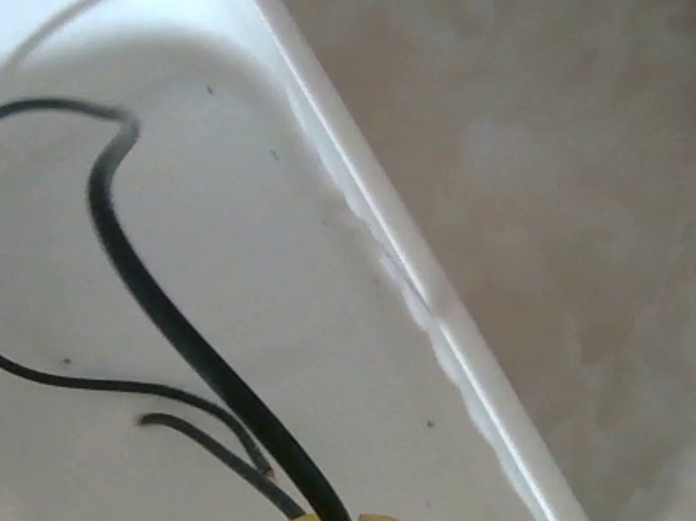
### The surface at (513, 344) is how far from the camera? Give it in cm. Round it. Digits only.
18

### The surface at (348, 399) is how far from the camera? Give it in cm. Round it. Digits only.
18

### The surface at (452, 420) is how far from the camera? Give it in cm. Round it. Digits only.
18

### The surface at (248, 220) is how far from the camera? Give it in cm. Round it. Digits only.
20

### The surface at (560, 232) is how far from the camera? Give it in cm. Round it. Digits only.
19

